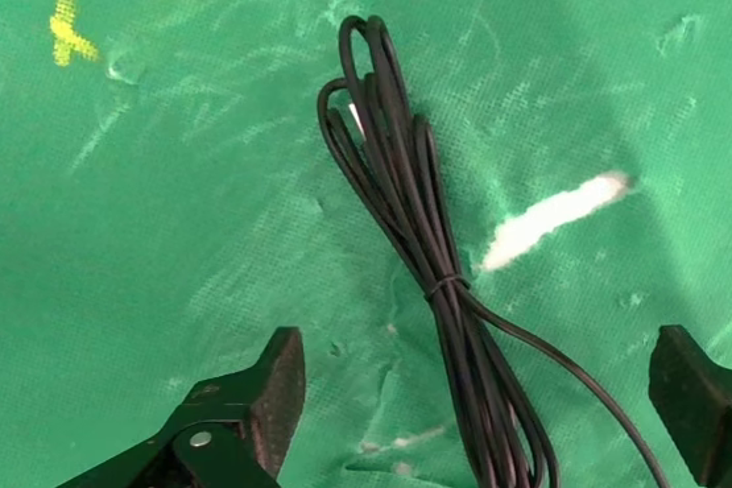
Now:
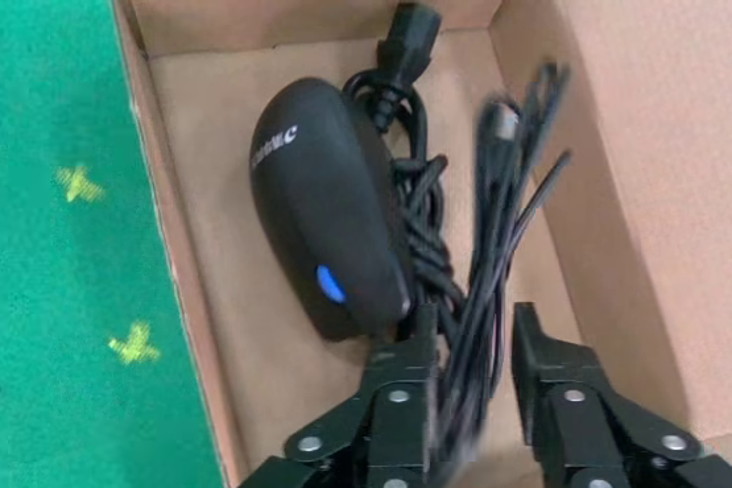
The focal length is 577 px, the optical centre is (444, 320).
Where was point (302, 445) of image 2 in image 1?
on the gripper
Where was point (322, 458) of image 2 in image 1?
on the gripper
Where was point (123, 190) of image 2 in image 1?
out of view
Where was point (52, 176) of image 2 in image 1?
out of view
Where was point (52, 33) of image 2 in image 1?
out of view
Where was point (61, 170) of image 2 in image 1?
out of view
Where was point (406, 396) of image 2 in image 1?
on the gripper
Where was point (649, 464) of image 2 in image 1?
on the gripper
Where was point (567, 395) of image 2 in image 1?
on the gripper
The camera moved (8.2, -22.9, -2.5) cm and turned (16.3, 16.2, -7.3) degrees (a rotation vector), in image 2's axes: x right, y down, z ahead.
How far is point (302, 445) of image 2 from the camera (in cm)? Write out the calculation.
Match in image 1: it moves with the camera, so can't triangulate
Depth by eye ≈ 9.8 cm
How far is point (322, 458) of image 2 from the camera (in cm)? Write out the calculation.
Match in image 1: it moves with the camera, so can't triangulate
Depth by eye ≈ 9.5 cm
